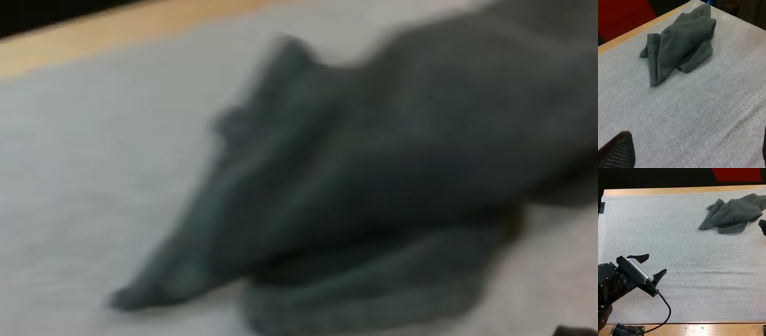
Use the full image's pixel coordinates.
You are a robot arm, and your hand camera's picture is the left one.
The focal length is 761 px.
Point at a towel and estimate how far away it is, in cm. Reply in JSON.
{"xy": [429, 191], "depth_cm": 35.4}
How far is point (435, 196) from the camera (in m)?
0.35
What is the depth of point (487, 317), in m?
0.36
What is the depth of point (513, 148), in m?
0.34
